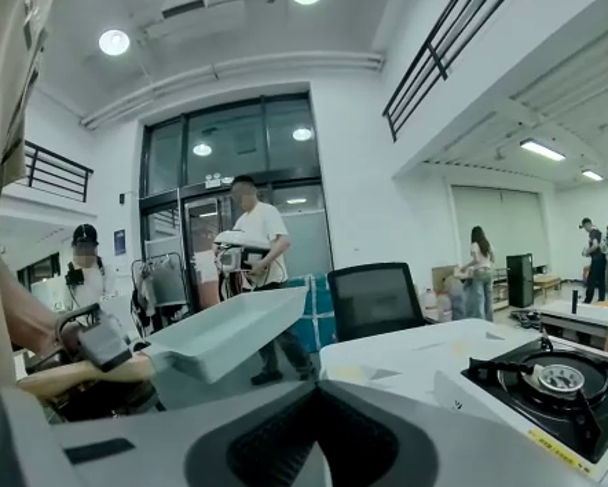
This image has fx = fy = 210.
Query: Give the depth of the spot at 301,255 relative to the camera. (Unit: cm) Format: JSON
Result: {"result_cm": 357.8}
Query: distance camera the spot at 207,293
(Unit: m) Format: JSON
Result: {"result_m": 3.366}
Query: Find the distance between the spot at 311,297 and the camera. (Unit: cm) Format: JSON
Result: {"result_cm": 221.4}
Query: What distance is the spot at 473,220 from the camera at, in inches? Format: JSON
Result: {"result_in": 134.3}
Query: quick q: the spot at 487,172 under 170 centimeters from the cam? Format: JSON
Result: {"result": false}
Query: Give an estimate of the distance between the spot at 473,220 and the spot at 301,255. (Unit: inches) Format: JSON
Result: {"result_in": 135.7}
